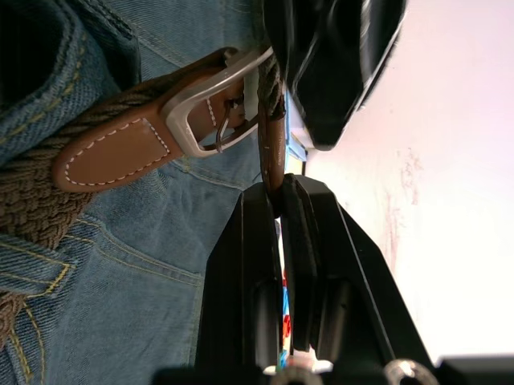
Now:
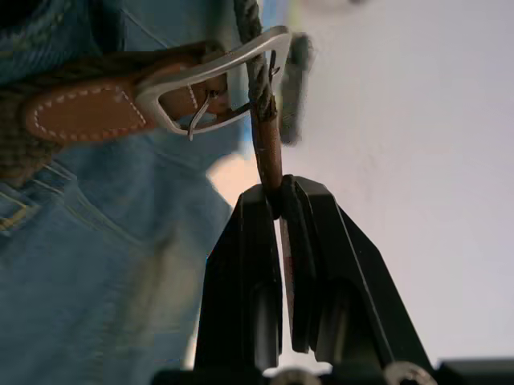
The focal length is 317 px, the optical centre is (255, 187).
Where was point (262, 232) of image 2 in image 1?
on the gripper
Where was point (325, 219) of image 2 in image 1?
on the gripper
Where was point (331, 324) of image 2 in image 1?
on the gripper
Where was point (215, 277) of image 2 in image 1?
on the gripper
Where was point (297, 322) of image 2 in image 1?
on the gripper
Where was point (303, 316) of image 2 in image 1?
on the gripper
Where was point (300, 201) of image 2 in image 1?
on the gripper
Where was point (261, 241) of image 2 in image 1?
on the gripper
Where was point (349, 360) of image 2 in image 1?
on the gripper
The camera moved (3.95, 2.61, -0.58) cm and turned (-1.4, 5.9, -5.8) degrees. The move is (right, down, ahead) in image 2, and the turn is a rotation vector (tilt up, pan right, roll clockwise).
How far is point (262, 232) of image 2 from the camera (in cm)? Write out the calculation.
Match in image 1: it moves with the camera, so can't triangulate
Estimated depth: about 7.2 cm
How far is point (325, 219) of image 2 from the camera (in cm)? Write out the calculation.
Match in image 1: it moves with the camera, so can't triangulate
Estimated depth: about 7.1 cm
